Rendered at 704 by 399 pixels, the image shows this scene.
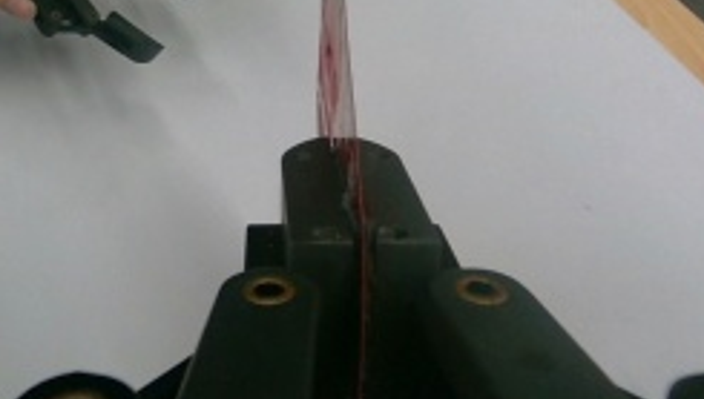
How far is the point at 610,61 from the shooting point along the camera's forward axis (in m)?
0.460

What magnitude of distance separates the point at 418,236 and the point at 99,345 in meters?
0.324

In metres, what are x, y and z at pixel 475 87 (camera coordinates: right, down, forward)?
(0.085, -0.079, 0.446)

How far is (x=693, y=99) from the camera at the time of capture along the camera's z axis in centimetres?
45.0

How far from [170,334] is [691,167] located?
343 millimetres

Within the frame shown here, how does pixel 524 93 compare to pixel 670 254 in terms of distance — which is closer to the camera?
pixel 670 254

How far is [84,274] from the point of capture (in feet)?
1.223

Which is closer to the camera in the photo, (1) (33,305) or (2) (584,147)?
(1) (33,305)

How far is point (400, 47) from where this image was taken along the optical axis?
460mm

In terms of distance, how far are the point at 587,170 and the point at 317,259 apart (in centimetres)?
37.3

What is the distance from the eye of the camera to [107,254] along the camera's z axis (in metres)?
0.379

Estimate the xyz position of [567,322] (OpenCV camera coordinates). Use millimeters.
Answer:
(121, 69, 375)

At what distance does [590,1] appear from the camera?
48.5cm

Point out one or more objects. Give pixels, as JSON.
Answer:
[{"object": "bag", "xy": [337, 55]}]

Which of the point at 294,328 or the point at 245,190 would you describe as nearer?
the point at 294,328

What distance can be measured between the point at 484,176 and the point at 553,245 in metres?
0.059

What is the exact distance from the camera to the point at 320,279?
8.2 centimetres

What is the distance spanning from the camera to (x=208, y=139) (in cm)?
41.9
